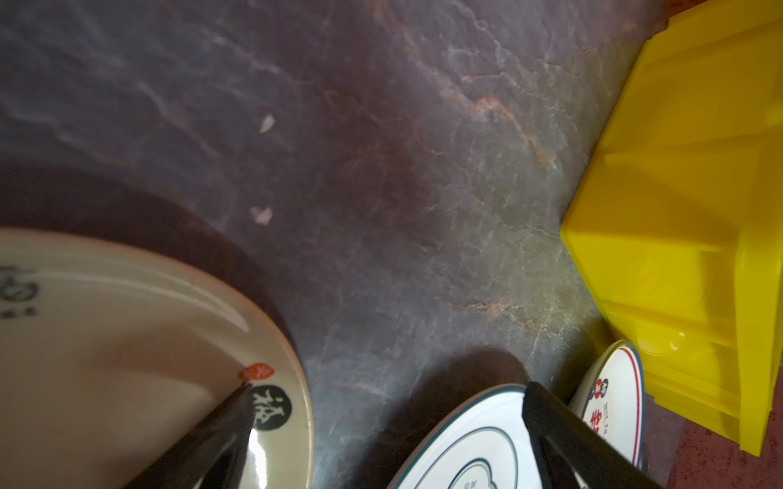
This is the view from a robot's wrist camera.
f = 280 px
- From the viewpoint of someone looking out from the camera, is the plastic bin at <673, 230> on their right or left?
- right
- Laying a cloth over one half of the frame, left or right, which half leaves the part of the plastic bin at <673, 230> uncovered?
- left
